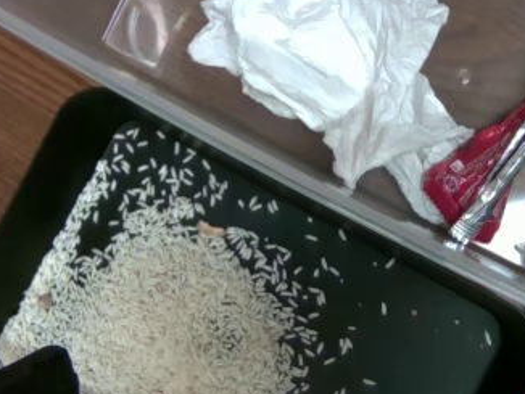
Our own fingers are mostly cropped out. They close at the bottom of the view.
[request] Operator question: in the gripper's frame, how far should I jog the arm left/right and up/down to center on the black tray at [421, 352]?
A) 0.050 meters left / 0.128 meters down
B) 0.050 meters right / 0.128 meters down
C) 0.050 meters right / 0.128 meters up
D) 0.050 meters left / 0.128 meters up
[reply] B
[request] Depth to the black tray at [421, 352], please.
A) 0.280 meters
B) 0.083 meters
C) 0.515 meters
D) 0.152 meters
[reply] A
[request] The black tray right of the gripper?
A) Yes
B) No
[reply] A
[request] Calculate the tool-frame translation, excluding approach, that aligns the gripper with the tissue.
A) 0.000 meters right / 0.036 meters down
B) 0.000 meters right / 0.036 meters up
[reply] B
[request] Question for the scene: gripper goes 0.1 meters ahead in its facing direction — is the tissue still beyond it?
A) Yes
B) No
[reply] A
